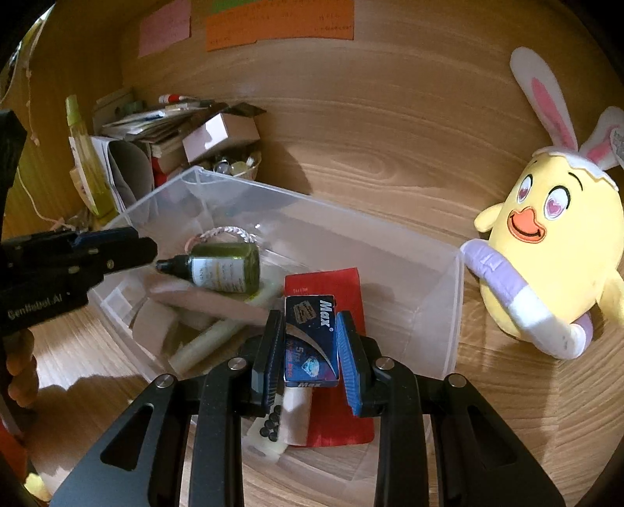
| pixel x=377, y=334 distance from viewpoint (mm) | 179 |
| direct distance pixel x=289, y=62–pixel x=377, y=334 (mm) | 299 |
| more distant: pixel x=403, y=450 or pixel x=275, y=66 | pixel x=275, y=66 |
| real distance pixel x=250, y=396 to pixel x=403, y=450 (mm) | 49 |
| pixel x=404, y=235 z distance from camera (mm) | 156 |
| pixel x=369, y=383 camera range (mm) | 70 |
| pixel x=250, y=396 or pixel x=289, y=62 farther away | pixel x=289, y=62 |
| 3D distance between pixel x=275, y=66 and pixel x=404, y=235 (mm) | 245 |
